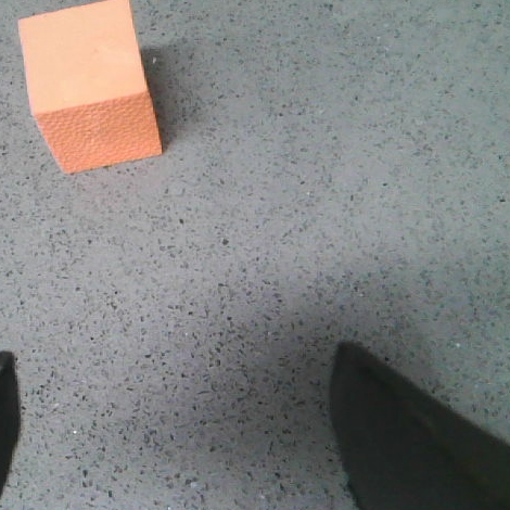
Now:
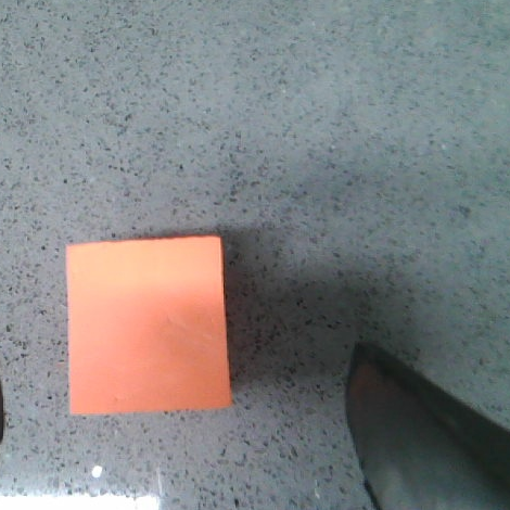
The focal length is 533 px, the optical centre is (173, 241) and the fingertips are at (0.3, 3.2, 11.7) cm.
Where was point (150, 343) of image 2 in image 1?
[83, 64]
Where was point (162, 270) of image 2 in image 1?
[88, 22]
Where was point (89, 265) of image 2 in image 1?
[35, 28]
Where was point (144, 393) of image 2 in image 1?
[82, 93]
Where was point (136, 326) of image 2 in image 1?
[72, 56]
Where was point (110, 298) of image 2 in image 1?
[52, 44]
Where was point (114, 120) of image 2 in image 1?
out of view
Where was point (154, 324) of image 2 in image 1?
[86, 53]
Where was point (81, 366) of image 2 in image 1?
[36, 85]
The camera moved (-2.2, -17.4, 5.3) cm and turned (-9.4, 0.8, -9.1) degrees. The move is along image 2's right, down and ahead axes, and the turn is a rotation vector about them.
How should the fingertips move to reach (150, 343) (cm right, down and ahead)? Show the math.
In image 1: (83, 64)
Lens distortion: small
With the camera's turn undone = (83, 64) rotated by (9.4, -0.8, 9.1) degrees = (107, -54)
Shift in y = -54 - 343 = -397 px
Pixels from centre = -54 - 241 = -295 px
Depth = (focal length * move down - pixels from centre * move ahead) / shift = (533 * (-17.4) - (-295) * 5.3) / (-397) = (-9274.2 - (-1563.5)) / (-397) = -7710.7 / (-397) = 19.4 cm
Right of the camera = (x - centre x) * depth / focal length = (150 - 173) * 19.4 / 533 = -0.8 cm
Down from the camera = (y - centre y) * depth / focal length = (343 - 241) * 19.4 / 533 = 3.7 cm
Offset = (right, down, depth) - fingertips = (-0.8, 3.7, 19.4) - (0.3, 3.2, 11.7) = (-1.1, 0.5, 7.7) cm
Would the fingertips close on that exact spot? no
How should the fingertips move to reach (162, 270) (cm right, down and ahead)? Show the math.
In image 1: (88, 22)
Lens distortion: small
With the camera's turn undone = (88, 22) rotated by (9.4, -0.8, 9.1) degrees = (119, -102)
Shift in y = -102 - 270 = -372 px
Pixels from centre = -102 - 241 = -343 px
Depth = (focal length * move down - pixels from centre * move ahead) / shift = (533 * (-17.4) - (-343) * 5.3) / (-372) = (-9274.2 - (-1817.9)) / (-372) = -7456.3 / (-372) = 20.0 cm
Right of the camera = (x - centre x) * depth / focal length = (162 - 173) * 20.0 / 533 = -0.4 cm
Down from the camera = (y - centre y) * depth / focal length = (270 - 241) * 20.0 / 533 = 1.1 cm
Offset = (right, down, depth) - fingertips = (-0.4, 1.1, 20.0) - (0.3, 3.2, 11.7) = (-0.7, -2.1, 8.3) cm
Would the fingertips close on that exact spot? no
